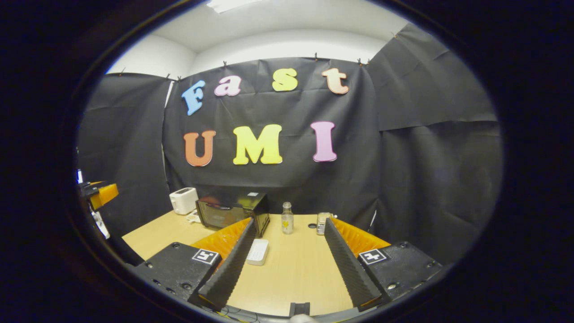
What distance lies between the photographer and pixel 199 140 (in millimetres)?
987

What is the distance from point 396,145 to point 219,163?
1214 mm

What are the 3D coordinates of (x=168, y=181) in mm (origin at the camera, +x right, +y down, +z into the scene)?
(-1182, 182, 1053)

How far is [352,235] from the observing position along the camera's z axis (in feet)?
0.332

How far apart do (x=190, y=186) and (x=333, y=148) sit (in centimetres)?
120.7

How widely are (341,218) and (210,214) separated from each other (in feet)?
2.835

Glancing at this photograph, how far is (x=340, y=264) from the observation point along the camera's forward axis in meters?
0.081

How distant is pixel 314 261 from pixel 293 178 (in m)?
0.615

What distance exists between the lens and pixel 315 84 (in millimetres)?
870

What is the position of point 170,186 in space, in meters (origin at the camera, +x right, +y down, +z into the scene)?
(-1.162, 0.238, 1.063)

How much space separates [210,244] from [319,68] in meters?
1.228

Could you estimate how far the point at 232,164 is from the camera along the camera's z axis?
0.990 meters

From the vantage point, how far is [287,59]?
858mm

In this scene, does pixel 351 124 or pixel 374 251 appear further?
pixel 351 124

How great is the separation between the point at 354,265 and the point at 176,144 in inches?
56.32

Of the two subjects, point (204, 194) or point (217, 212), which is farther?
point (204, 194)

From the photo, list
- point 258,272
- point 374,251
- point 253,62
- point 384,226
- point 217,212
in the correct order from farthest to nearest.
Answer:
point 253,62
point 384,226
point 217,212
point 258,272
point 374,251

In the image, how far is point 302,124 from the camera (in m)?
0.921

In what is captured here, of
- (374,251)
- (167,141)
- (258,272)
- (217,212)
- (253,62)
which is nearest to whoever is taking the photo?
(374,251)

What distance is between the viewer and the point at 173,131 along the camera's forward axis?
98.5 centimetres

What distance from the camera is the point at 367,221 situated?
918 millimetres

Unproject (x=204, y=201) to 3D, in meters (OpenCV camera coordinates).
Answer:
(-0.424, 0.209, 0.629)

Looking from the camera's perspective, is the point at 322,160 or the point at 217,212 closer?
the point at 217,212
